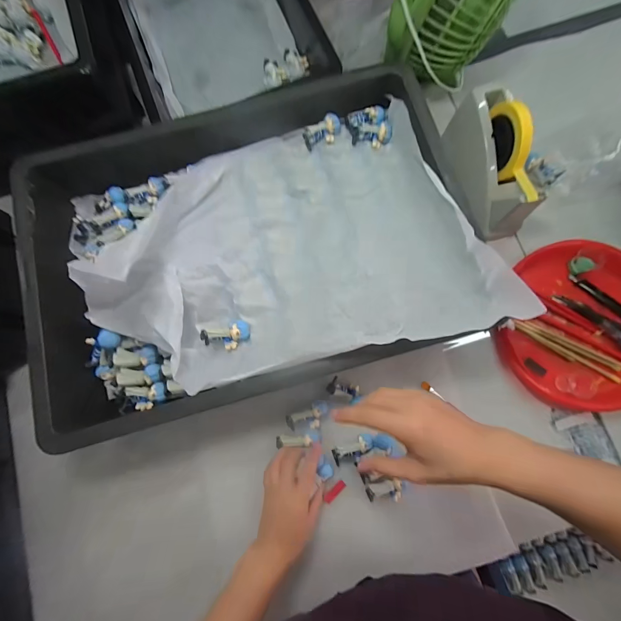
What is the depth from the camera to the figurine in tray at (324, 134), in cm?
47.7
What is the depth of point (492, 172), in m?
0.445
